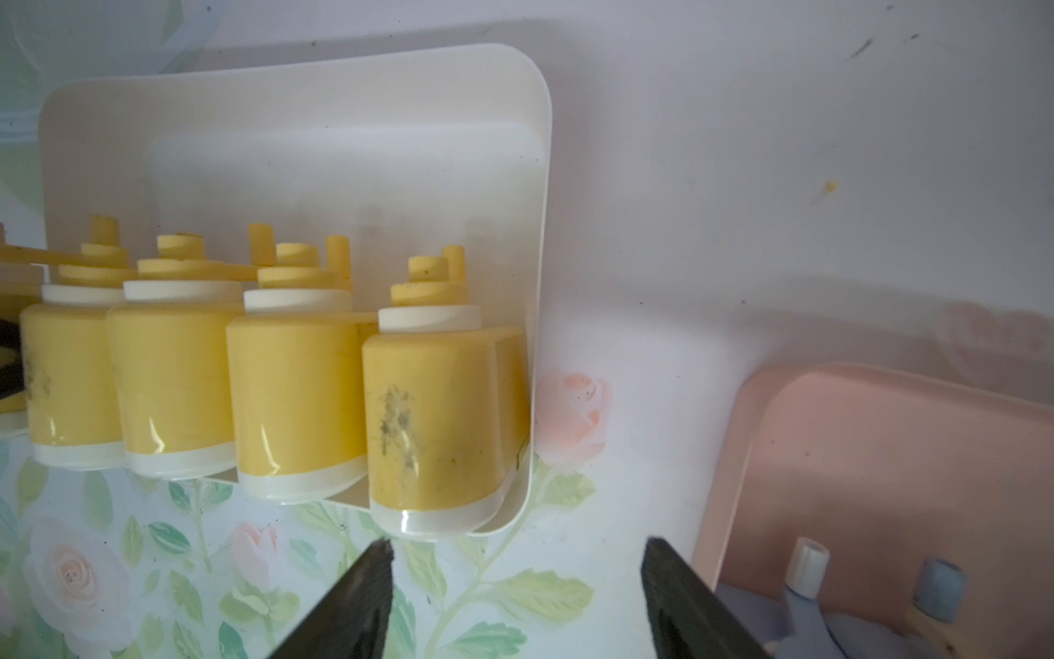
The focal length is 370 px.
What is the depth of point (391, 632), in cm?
22.8
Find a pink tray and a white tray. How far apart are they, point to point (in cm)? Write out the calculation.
Pink tray: at (895, 465), depth ≈ 15.9 cm
White tray: at (393, 152), depth ≈ 19.4 cm
Difference across the image ≈ 26.9 cm
Depth difference = 19.4 - 15.9 = 3.5 cm
Straight-line distance = √(difference across the image² + depth difference²) = √(26.9² + 3.5²) = 27.1 cm
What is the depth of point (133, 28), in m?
0.221
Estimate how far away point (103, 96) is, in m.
0.202
